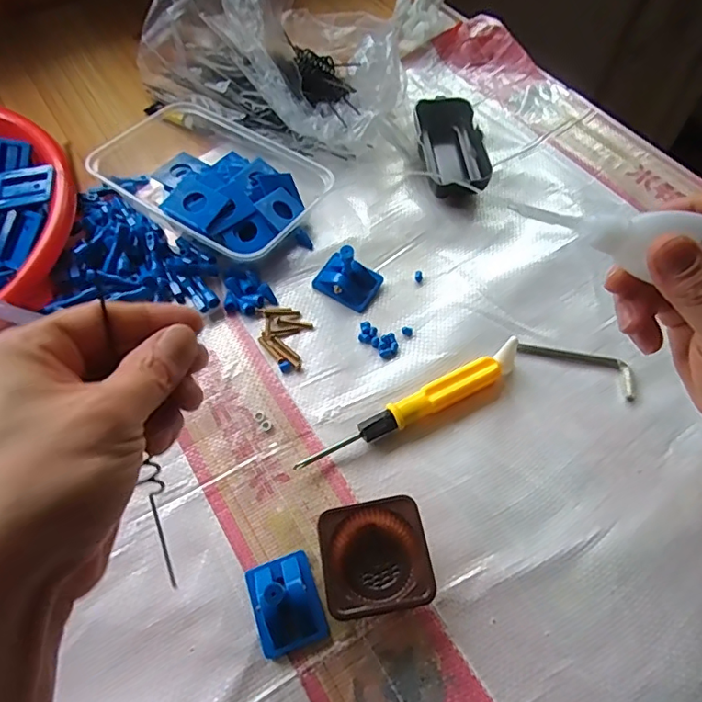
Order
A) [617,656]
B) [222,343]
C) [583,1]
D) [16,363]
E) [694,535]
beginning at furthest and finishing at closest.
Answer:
[583,1], [222,343], [694,535], [617,656], [16,363]

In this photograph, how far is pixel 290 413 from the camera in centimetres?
33.5

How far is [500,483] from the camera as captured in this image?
0.311m

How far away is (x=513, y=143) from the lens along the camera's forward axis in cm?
47.8

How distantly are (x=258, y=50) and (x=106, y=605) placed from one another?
0.410 meters

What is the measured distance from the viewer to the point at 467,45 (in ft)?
1.760

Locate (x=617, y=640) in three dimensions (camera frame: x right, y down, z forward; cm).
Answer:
(13.6, 14.8, 26.6)

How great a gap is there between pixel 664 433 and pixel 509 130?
306 mm

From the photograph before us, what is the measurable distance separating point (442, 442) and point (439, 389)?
33 millimetres

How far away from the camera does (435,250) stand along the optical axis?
410 mm

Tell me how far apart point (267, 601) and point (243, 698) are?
0.148ft

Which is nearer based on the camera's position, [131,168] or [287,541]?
[287,541]

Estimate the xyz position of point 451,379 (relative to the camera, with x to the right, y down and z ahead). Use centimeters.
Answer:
(6.5, 1.9, 33.5)

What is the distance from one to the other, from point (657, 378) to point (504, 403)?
10.0 centimetres

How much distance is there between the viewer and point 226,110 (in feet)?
1.488

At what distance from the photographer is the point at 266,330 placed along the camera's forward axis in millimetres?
367

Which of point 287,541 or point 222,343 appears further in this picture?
point 222,343

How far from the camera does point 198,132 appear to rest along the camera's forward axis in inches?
19.23

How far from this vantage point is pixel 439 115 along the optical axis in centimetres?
47.2

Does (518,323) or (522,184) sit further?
(522,184)

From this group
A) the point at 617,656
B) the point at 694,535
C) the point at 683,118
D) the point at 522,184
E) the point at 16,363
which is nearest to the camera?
the point at 16,363

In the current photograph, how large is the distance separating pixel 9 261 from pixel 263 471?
26.1 cm

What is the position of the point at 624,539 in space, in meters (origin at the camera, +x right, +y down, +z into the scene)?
(0.153, 0.106, 0.293)
